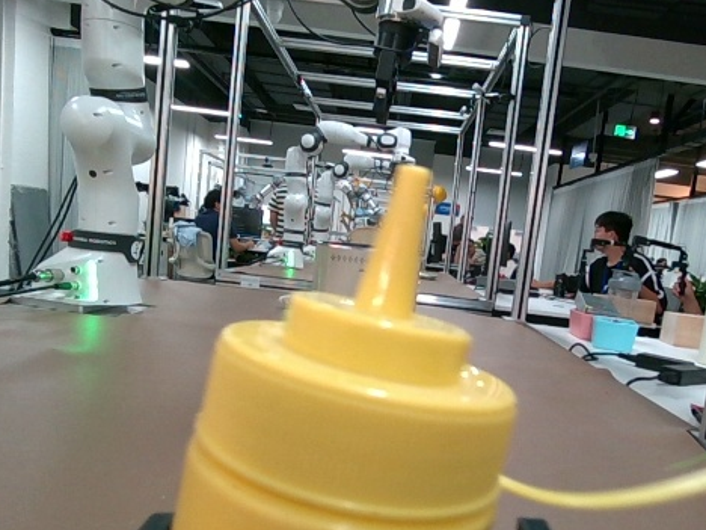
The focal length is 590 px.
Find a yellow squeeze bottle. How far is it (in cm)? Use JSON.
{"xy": [346, 459], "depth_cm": 9.9}
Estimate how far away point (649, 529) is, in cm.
43.8
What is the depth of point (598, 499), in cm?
46.3
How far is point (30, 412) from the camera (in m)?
0.525
